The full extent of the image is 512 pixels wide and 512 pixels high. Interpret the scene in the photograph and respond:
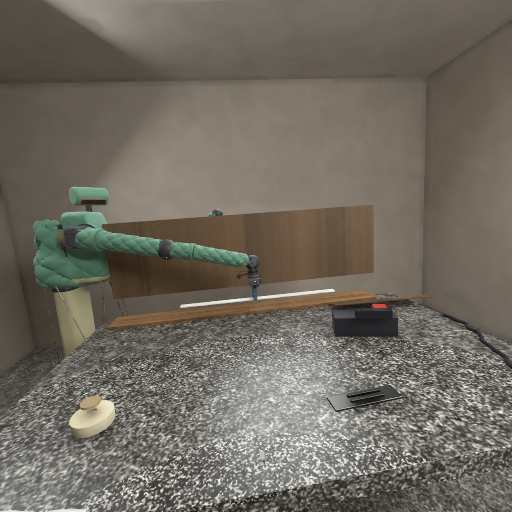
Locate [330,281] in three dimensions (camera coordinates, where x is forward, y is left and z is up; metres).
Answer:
(3.445, -0.943, -0.323)

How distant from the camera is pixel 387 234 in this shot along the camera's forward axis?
345.2 cm

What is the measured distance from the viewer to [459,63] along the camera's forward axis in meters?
2.794

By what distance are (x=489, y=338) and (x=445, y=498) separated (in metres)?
0.778

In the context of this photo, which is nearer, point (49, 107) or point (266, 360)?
point (266, 360)

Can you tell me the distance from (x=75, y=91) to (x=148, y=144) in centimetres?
85.1

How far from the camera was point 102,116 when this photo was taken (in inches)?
112.38

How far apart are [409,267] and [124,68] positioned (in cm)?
391.3

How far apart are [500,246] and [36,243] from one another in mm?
3742

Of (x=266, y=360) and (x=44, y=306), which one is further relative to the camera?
(x=44, y=306)

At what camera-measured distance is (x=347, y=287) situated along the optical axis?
3.486m

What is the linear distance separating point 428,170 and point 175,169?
302.3 centimetres

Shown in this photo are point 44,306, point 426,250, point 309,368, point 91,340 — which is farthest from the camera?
point 426,250

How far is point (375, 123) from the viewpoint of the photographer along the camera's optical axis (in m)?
3.231

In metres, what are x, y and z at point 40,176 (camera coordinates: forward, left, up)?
(2.861, 2.266, 0.836)

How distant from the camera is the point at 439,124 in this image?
122.39 inches

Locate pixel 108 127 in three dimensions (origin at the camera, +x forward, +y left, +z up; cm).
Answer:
(287.6, 155.9, 135.8)

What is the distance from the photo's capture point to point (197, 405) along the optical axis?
86.1 centimetres

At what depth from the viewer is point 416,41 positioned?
8.205ft

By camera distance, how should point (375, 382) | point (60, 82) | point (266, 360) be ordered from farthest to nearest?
point (60, 82)
point (266, 360)
point (375, 382)

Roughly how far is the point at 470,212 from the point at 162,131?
11.033 feet

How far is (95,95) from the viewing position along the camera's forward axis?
2.819m

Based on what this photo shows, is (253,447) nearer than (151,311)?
Yes
